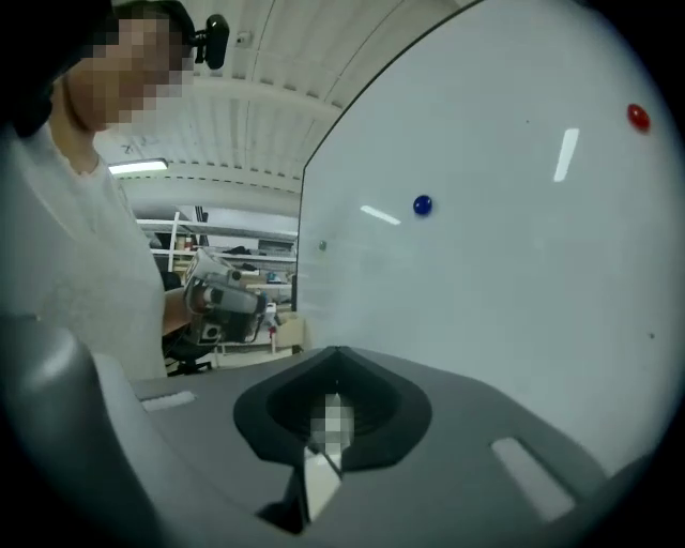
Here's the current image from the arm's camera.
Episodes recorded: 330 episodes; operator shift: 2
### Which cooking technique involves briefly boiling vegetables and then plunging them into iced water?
Blanching

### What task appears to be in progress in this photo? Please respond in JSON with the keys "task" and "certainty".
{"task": "handling round magnets on a whiteboard with a gripper", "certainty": "moderate"}

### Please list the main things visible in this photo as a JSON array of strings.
["whiteboard", "blue round magnet", "red round magnet", "person in a white shirt", "handheld device", "shelves", "ceiling light", "grey and black gripper"]

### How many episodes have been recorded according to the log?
A total of 330 episodes have been recorded.

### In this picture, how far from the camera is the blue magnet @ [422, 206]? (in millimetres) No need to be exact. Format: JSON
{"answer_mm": 199}

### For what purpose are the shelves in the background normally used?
Storing and organising items

